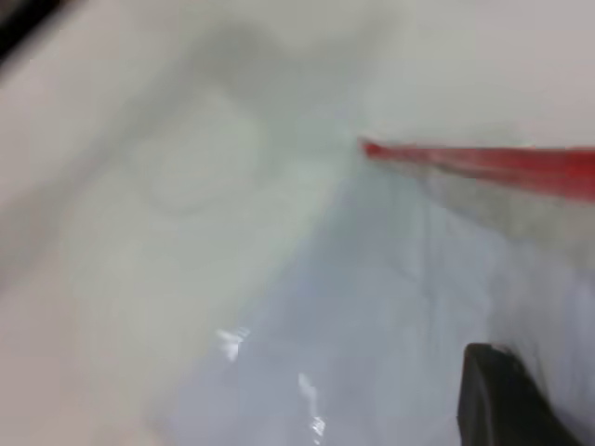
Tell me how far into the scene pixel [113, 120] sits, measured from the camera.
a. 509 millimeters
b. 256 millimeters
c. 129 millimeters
a.
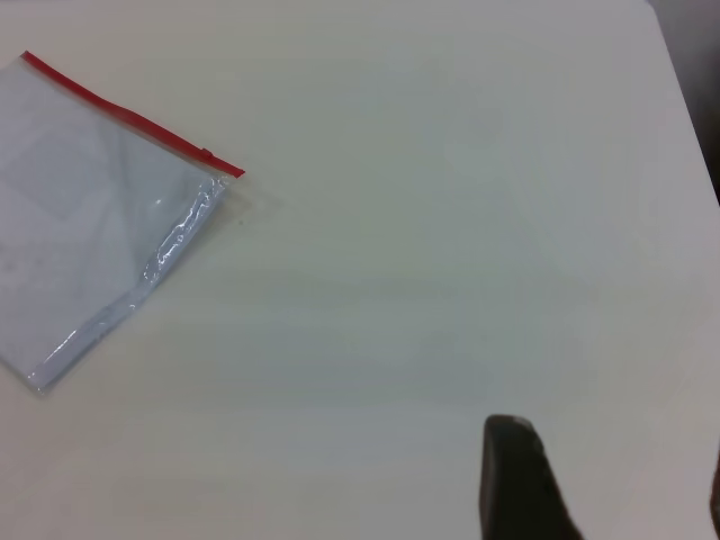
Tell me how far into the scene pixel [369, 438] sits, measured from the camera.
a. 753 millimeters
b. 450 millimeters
b.
